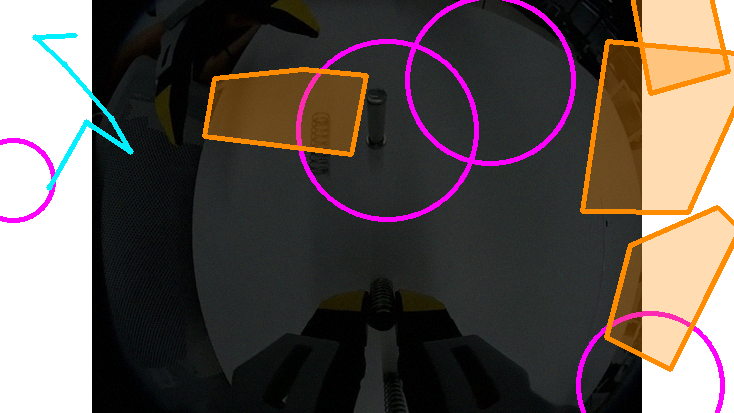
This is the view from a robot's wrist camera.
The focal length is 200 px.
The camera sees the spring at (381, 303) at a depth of 10.3 centimetres.
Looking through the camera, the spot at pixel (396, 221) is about 14.2 centimetres away.
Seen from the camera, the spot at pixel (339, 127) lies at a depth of 15.6 centimetres.
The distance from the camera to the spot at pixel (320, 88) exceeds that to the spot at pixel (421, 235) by 2.6 centimetres.
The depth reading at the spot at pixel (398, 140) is 15.2 centimetres.
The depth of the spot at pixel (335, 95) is 16.3 centimetres.
